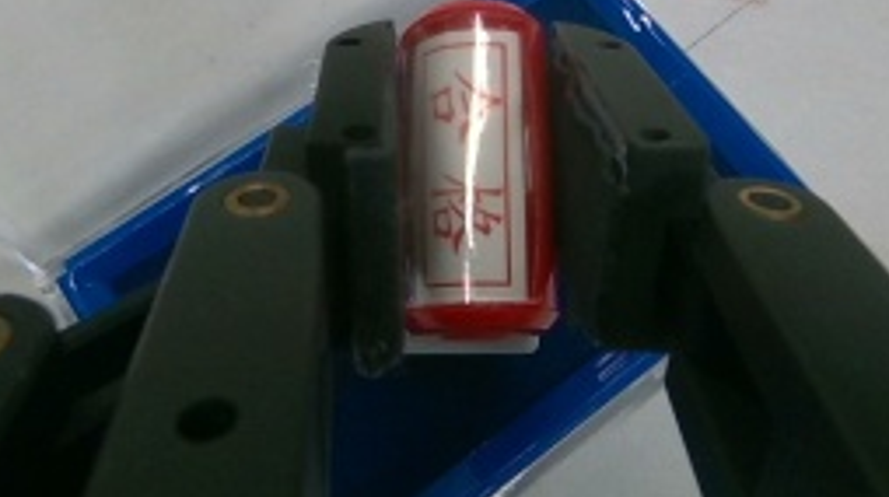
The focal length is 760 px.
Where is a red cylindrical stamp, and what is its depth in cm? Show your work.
Pixel: (474, 47)
Edges: (474, 1), (481, 337)
Size in pixels = sqrt((481 - 474)**2 + (337 - 1)**2) = 336 px
Actual size ~ 4.3 cm
Distance = focal length * actual size / size in pixels = 760 * 4.3 / 336 = 9.7 cm
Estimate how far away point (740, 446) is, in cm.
7.2
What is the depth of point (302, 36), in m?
0.182
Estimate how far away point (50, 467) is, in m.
0.064
